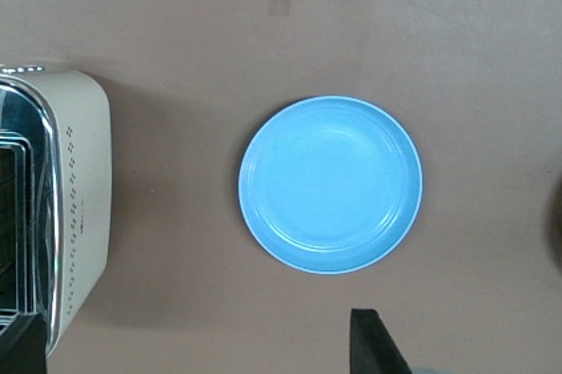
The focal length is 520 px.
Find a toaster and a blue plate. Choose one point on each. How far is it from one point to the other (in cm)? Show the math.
Toaster: pixel (20, 135), depth ≈ 39.0 cm
Blue plate: pixel (330, 168), depth ≈ 57.1 cm
Offset across the image ≈ 27.2 cm
Depth offset = 57.1 − 39.0 = 18.1 cm
Distance = √(offset across the image² + depth offset²) = √(27.2² + 18.1²) = 32.7 cm
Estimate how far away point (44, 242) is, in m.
0.407
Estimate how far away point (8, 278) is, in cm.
44.6
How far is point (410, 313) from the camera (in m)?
0.601
